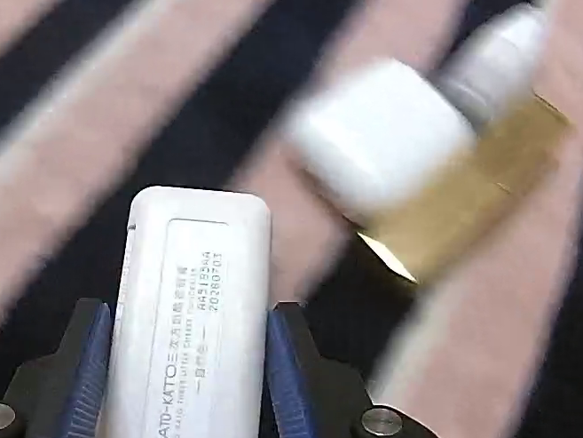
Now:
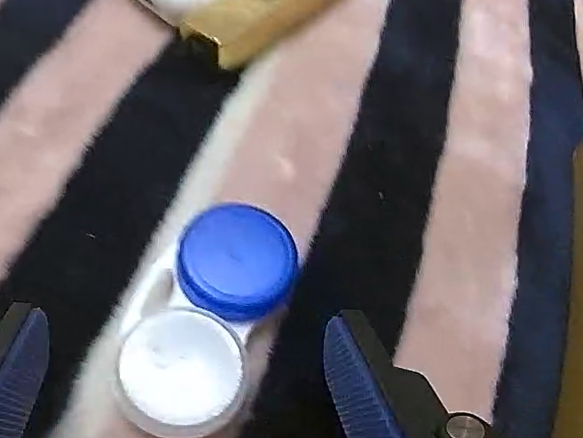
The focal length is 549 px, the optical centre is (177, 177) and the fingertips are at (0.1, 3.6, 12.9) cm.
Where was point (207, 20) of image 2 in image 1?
[397, 224]
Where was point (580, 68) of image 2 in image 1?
out of view
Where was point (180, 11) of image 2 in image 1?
[366, 208]
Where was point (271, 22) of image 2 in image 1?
[466, 228]
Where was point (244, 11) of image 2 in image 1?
[439, 210]
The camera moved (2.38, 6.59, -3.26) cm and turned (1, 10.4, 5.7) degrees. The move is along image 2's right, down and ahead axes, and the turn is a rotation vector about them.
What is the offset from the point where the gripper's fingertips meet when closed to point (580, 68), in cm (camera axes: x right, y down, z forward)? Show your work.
In image 1: out of view, so can't triangulate
Estimated depth ≈ 19.5 cm
Right of the camera ≈ 18.2 cm
Down from the camera ≈ -4.9 cm
Offset = (right, down, depth) - fingertips = (18.2, -4.9, 19.5) - (0.1, 3.6, 12.9) = (18.1, -8.5, 6.6) cm
If I closed now, would that point be between the fingertips? no
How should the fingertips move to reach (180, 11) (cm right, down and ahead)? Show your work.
In image 1: (366, 208)
Lens distortion: small
With the camera's turn undone = (366, 208) rotated by (-1, -10.4, -5.7) degrees = (263, 203)
Shift in y = 203 - 11 = 192 px
Pixels from centre = 203 - 177 = 26 px
Depth = (focal length · move down - pixels from centre · move ahead) / shift = (549 · 6.59 - 26 · (-3.26)) / 192 = (3617.91 - (-84.76)) / 192 = 3702.67 / 192 = 19.3 cm
Right of the camera ≈ 0.1 cm
Down from the camera ≈ -6.1 cm
Offset = (right, down, depth) - fingertips = (0.1, -6.1, 19.3) - (0.1, 3.6, 12.9) = (0.0, -9.7, 6.4) cm
If I closed now, would that point be between the fingertips? no
